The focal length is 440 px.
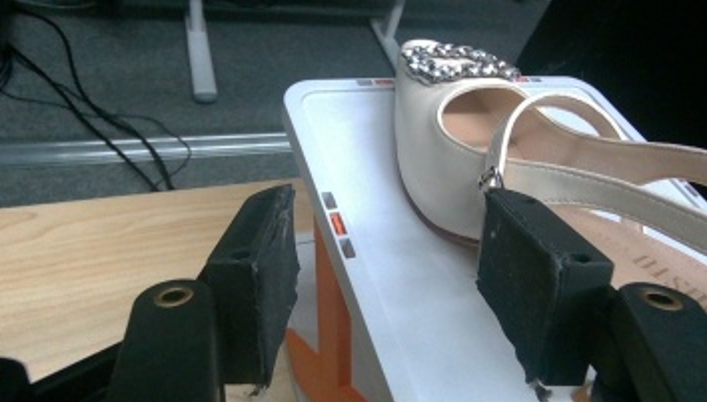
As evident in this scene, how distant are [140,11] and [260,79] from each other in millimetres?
549

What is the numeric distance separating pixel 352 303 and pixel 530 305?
0.328 feet

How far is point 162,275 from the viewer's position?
13.32 inches

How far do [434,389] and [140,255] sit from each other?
0.905 feet

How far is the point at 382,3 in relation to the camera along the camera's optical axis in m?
2.06

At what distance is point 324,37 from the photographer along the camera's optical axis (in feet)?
5.81

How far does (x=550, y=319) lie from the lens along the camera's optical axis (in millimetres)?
77

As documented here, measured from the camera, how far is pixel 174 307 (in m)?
0.07

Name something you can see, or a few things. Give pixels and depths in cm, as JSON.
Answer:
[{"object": "sandal", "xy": [524, 169], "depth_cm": 14.9}]

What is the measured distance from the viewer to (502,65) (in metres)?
0.22

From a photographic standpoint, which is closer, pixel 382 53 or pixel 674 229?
pixel 674 229

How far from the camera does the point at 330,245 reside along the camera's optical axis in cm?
18.9

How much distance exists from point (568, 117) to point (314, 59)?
1534 millimetres

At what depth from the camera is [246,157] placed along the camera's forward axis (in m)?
1.26

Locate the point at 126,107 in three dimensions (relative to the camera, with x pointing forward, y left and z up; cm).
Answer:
(128.1, 67.3, 27.9)

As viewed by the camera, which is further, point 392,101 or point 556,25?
point 556,25

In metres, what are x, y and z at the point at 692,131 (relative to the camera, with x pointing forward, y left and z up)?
(1.034, -0.806, 0.166)
